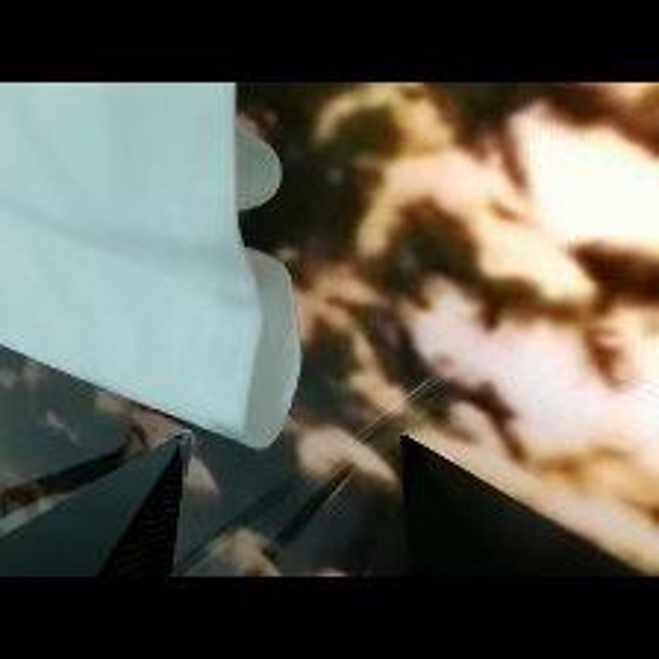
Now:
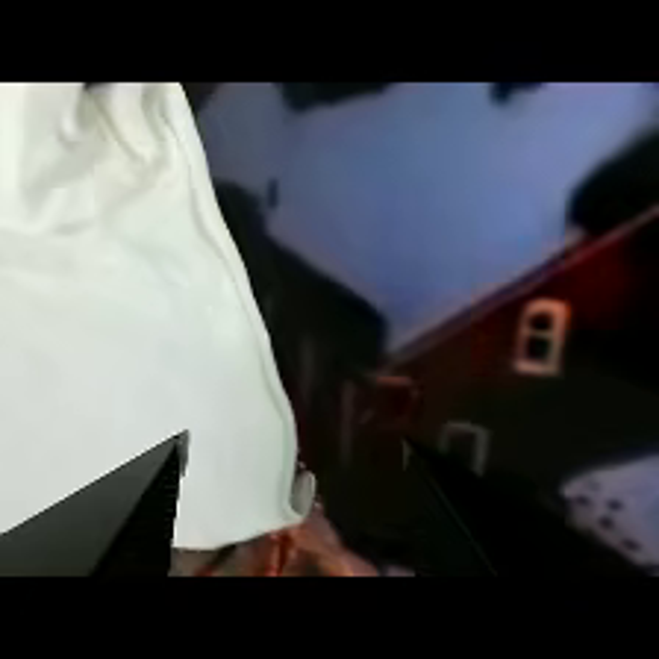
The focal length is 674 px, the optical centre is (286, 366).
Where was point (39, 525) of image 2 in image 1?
on the gripper
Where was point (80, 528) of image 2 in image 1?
on the gripper
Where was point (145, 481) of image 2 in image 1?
on the gripper
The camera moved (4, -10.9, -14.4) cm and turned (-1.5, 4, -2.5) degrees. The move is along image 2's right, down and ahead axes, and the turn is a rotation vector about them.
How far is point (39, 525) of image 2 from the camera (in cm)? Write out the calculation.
In image 1: it moves with the camera, so can't triangulate
Depth ≈ 11.2 cm
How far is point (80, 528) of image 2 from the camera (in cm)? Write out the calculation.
In image 1: it moves with the camera, so can't triangulate
Depth ≈ 11.1 cm
